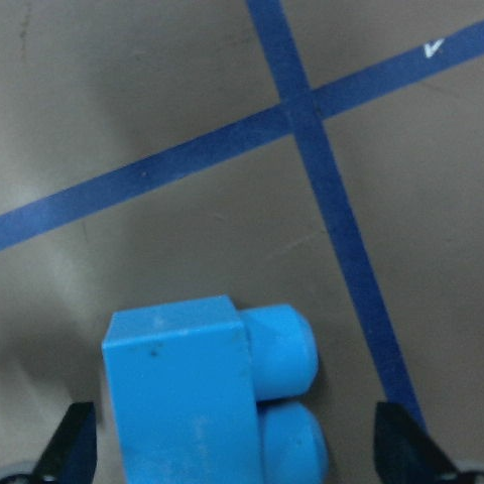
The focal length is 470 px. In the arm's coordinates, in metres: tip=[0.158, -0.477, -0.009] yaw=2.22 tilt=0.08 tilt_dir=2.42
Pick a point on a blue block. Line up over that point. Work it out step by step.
Blue block: pixel (192, 365)
Where the gripper would land: (238, 411)
Error right in the picture ≈ -0.017 m
Error up in the picture ≈ 0.030 m
Picture right, in the arm's axes = (cos(yaw), sin(yaw)) = (cos(2.22), sin(2.22)) = (-0.605, 0.797)
Picture up, in the arm's axes = (-sin(yaw), cos(yaw)) = (-0.797, -0.605)
Move = error right * picture right + error up * picture up = -0.017 * (-0.605, 0.797) + 0.030 * (-0.797, -0.605) = (-0.014, -0.032) m
Goal = tip + move = (0.158, -0.477) + (-0.014, -0.032) = (0.144, -0.509) m
Distance to move = sqrt((-0.014)^2 + (-0.032)^2) = 0.035 m
Lined up already (within 0.02 m)? 0.035 >= 0.02, so no
